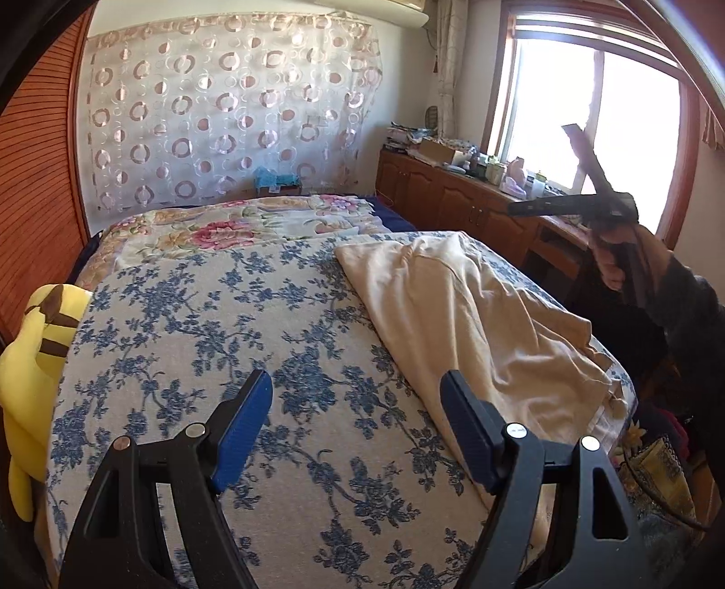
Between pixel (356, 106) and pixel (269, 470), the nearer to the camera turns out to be pixel (269, 470).
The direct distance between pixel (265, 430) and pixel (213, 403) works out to 0.049 meters.
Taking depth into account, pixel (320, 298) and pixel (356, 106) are 2.082 meters apart.
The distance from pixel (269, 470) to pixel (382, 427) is 0.090 meters.
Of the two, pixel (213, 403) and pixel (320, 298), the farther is pixel (320, 298).
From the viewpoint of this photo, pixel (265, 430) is 0.183 meters away.
